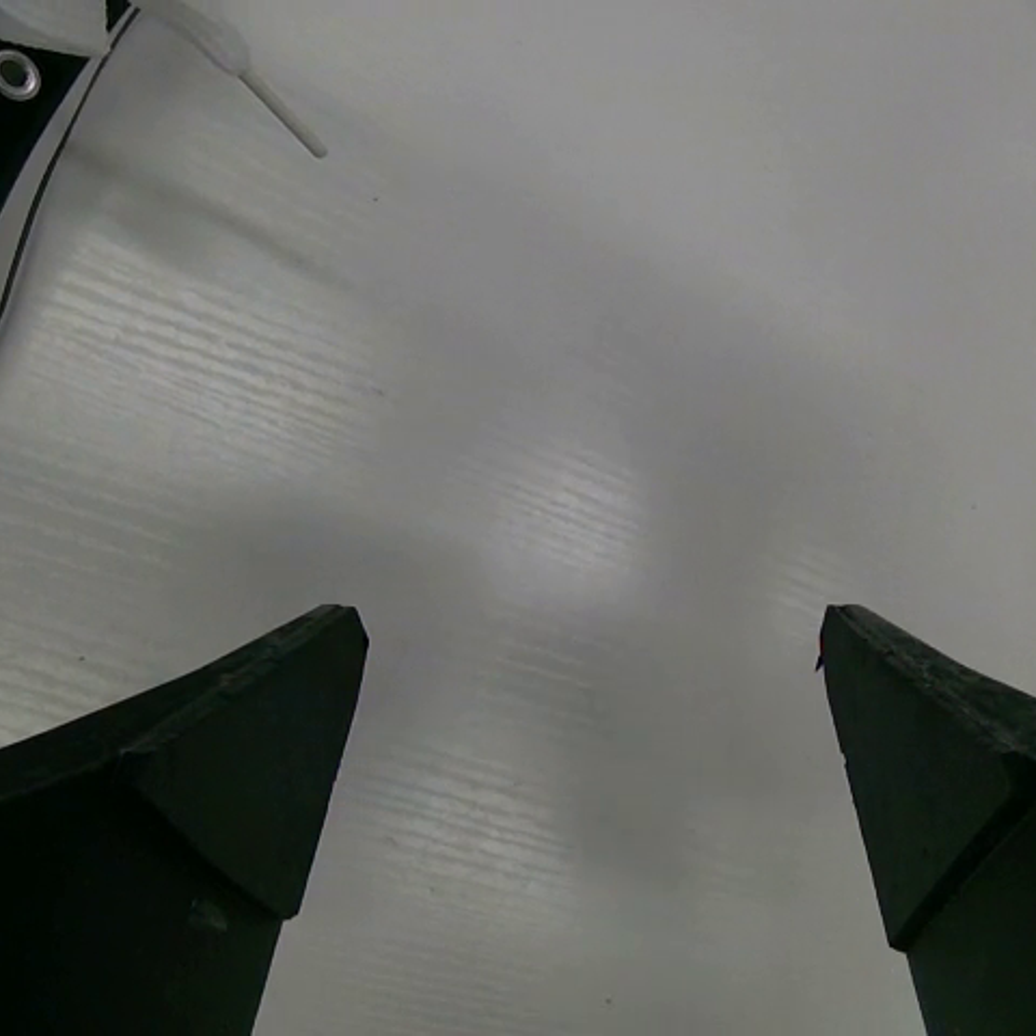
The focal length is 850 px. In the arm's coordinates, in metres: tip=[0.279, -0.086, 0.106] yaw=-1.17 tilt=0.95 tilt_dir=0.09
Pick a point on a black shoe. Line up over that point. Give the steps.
Black shoe: pixel (5, 102)
Where the gripper would land: (465, 588)
Error right in the picture ~ -0.099 m
Error up in the picture ~ 0.102 m
Picture right, in the arm's axes = (cos(yaw), sin(yaw)) = (cos(-1.17), sin(-1.17)) = (0.390, -0.921)
Picture up, in the arm's axes = (-sin(yaw), cos(yaw)) = (0.921, 0.390)
Move = error right * picture right + error up * picture up = -0.099 * (0.390, -0.921) + 0.102 * (0.921, 0.390) = (0.055, 0.131) m
Goal = tip + move = (0.279, -0.086) + (0.055, 0.131) = (0.334, 0.045) m
Distance to move = sqrt(0.055**2 + 0.131**2) = 0.142 m
Lined up before the move (within 0.02 m)? 0.142 >= 0.02, so no
